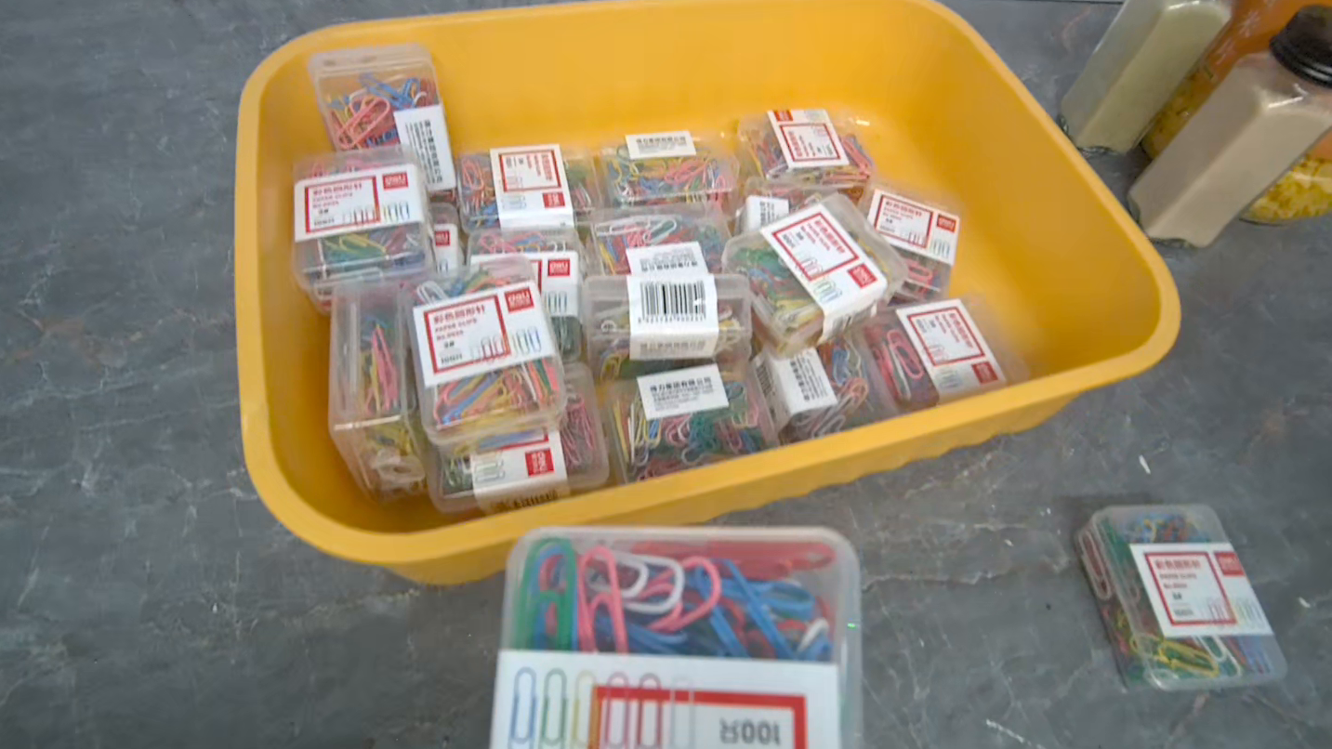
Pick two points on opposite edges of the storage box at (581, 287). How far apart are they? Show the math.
Actual span ≈ 35.4 cm
Opposite edges: (236, 319), (1146, 237)
Apparent span = √((1146 - 236)² + (319 - 237)²) = 914 px
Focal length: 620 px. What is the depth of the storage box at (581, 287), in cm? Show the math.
Depth = focal length · actual span / apparent span = 620 · 35.4 / 914 = 24.0 cm
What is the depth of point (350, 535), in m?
0.177
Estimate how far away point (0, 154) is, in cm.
32.2
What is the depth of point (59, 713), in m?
0.216
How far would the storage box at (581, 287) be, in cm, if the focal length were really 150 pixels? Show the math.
Depth = focal length · actual span / apparent span = 150 · 35.4 / 914 = 5.8 cm
